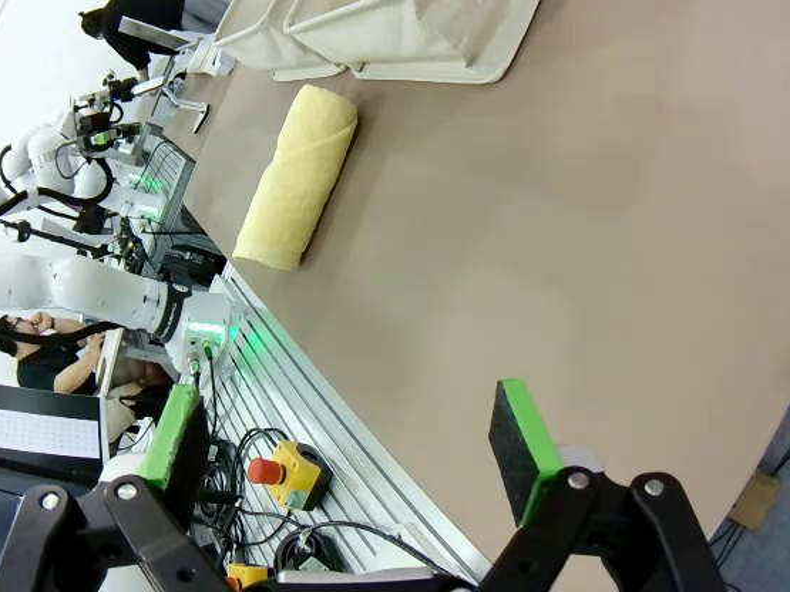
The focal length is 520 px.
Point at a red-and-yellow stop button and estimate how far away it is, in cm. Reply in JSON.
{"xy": [281, 471], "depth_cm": 66.1}
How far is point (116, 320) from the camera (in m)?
0.954
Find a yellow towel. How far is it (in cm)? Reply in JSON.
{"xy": [295, 180], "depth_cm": 56.6}
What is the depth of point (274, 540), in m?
0.739
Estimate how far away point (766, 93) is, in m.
0.231
